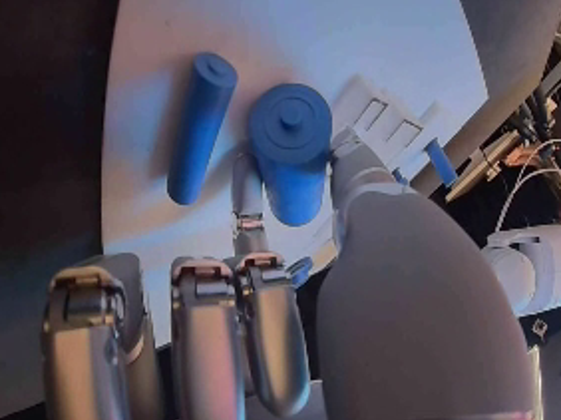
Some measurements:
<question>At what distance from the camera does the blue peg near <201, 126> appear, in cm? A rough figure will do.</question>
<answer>I'd say 8 cm.</answer>
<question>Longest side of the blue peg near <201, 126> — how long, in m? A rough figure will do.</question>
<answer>I'd say 0.05 m.</answer>
